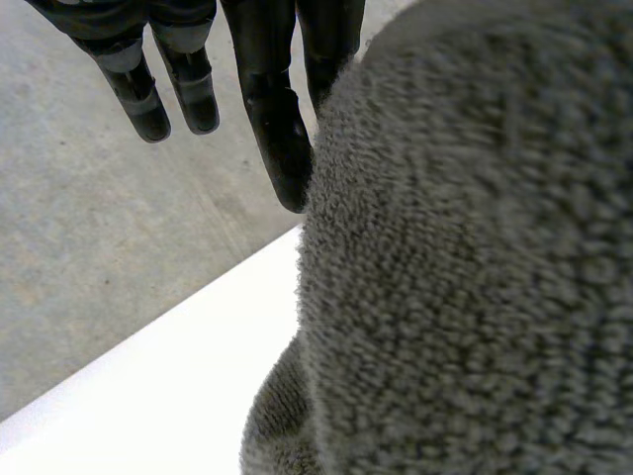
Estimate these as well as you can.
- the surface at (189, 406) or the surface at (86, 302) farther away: The surface at (86, 302).
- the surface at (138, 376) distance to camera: 0.497 metres.
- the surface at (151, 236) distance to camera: 0.663 metres.
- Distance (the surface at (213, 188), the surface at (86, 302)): 0.282 metres.
